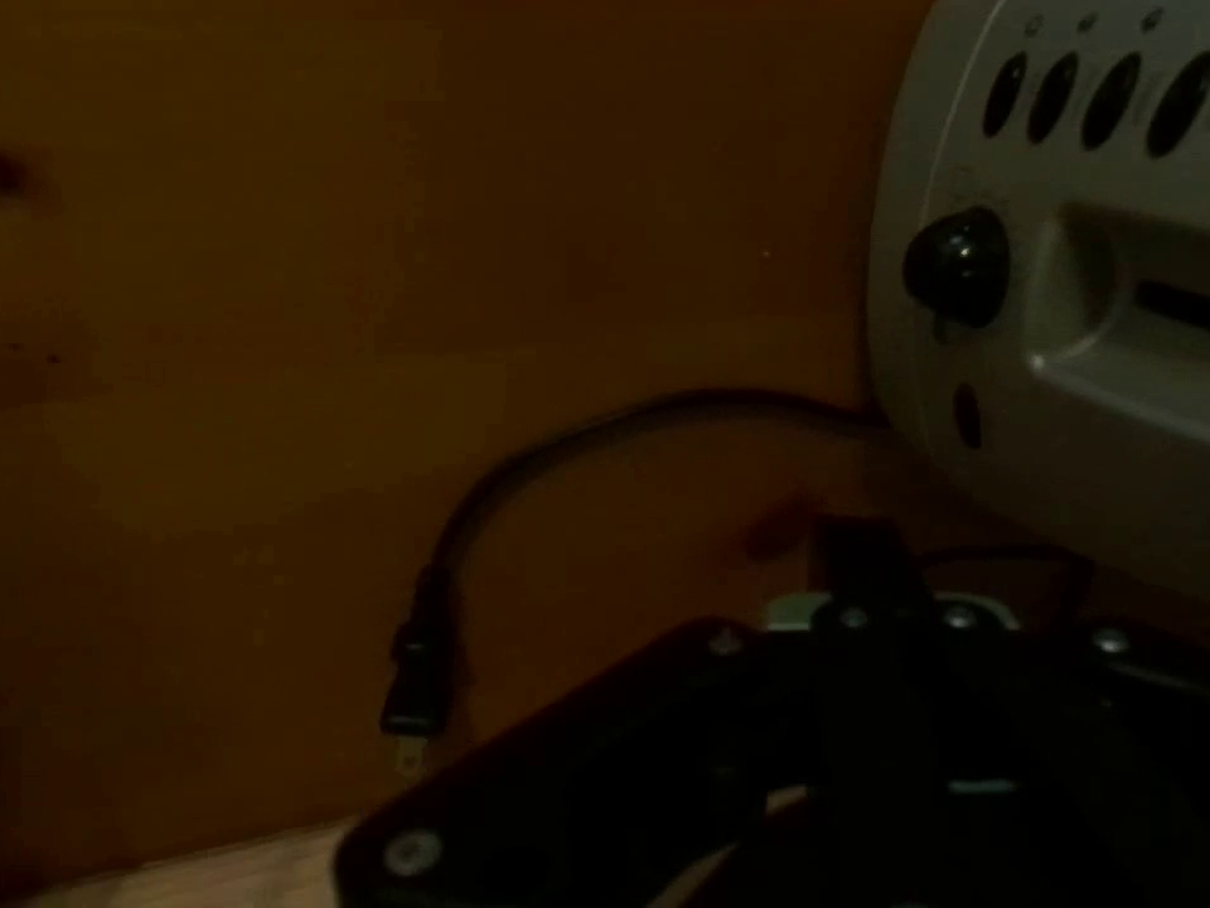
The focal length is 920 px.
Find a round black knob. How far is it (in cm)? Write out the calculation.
Location: (958, 254)
Opposite edges: (941, 314), (980, 207)
Apparent size = √((980 − 941)² + (314 − 207)²) = 114 px
Physical size ≈ 2.4 cm
Distance from the camera = focal length × physical size / apparent size = 920 × 2.4 / 114 = 19.4 cm
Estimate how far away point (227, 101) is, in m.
0.208
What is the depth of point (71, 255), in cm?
21.2
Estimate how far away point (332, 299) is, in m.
0.232
